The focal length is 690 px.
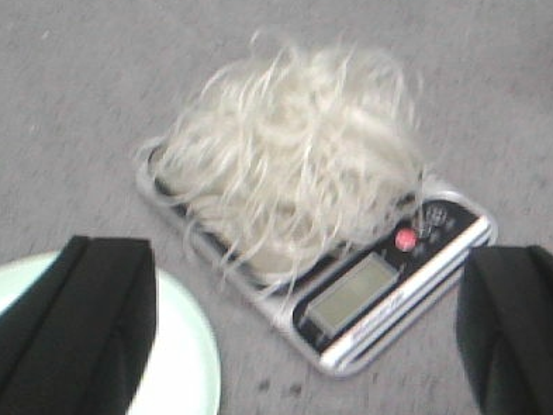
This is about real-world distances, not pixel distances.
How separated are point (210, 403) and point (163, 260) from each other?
107mm

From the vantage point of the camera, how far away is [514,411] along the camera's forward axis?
89 mm

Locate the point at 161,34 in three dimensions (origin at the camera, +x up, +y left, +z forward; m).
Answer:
(0.152, 0.102, 0.601)

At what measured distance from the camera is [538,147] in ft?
1.619

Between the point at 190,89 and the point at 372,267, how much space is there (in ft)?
0.753

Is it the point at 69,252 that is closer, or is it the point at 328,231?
the point at 69,252

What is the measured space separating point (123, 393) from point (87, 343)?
0.013m

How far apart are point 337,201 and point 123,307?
293mm

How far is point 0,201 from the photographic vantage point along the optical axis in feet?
1.589

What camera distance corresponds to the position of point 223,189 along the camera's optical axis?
414 millimetres

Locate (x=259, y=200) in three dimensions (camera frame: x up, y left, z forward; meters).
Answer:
(0.004, 0.010, 0.395)

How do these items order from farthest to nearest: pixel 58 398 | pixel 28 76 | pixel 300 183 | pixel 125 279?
pixel 28 76
pixel 300 183
pixel 125 279
pixel 58 398

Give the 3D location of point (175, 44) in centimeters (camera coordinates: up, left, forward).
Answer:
(14.1, 8.8, 59.1)

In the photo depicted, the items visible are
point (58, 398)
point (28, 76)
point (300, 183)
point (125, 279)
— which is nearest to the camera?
point (58, 398)

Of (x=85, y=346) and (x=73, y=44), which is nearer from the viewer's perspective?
(x=85, y=346)

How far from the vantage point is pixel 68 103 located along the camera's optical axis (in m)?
0.547

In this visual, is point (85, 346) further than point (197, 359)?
No

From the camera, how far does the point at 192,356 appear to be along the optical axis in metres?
0.393

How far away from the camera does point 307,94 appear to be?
37.0 centimetres

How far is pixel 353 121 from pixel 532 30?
0.983 feet

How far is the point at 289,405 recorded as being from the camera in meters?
0.384

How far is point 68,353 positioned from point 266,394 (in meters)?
0.313

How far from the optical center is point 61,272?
10.2cm
